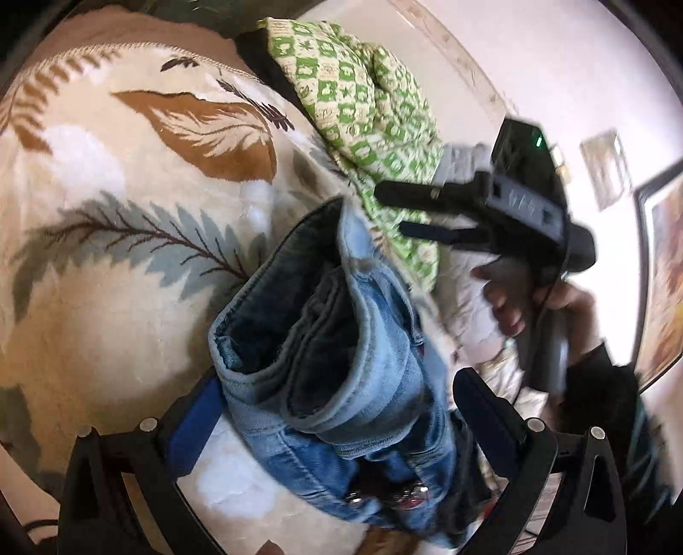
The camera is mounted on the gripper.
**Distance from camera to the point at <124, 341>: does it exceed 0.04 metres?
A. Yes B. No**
A

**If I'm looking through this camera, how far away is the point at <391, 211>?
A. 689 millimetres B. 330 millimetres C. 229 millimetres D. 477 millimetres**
D

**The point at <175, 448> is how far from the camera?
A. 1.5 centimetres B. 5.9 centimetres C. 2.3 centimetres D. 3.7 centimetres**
B

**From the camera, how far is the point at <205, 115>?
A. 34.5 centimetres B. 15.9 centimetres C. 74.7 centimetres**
B

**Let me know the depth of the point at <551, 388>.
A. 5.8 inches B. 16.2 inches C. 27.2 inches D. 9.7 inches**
A

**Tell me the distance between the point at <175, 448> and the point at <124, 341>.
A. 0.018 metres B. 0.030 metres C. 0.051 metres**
C

